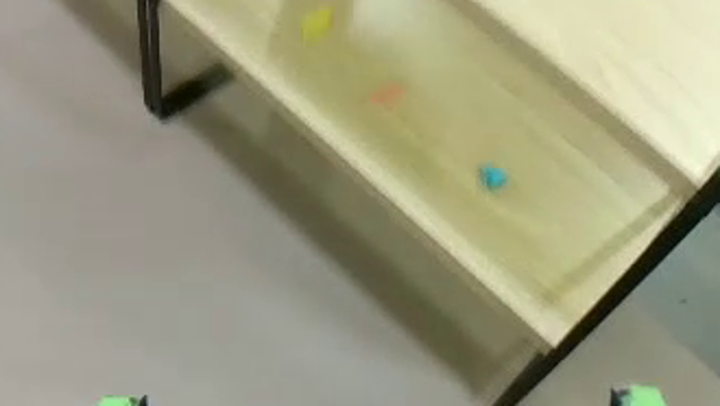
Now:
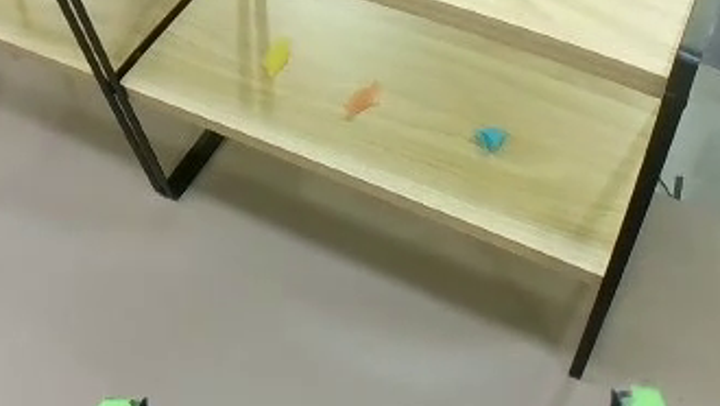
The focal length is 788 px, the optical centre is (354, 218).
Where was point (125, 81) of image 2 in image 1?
out of view
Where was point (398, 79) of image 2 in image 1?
[424, 87]
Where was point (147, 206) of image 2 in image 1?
[133, 118]
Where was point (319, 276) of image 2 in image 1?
[273, 244]
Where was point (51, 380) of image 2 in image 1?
out of view
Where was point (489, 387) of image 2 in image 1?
out of view
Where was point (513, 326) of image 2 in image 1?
[441, 359]
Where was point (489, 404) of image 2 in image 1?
out of view
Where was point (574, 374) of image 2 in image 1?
out of view
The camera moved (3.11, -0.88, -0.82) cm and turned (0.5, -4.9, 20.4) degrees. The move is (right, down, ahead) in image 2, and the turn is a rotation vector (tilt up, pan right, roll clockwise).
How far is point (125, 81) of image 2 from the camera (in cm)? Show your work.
In image 1: out of view, so can't triangulate
Depth ≈ 60.3 cm
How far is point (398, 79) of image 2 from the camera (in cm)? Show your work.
In image 1: (424, 87)
Lens distortion: small
With the camera's turn undone = (424, 87) rotated by (-0.5, 4.9, -20.4) degrees = (442, 65)
Parallax in x = 442 − 398 = 44 px
Pixels from centre = 442 − 354 = 88 px
Depth = (focal length × move right − pixels from centre × move ahead) ÷ parallax = (788 × 3.11 − 88 × (-0.82)) ÷ 44 = (2450.68 − (-72.16)) ÷ 44 = 2522.84 ÷ 44 = 57.3 cm
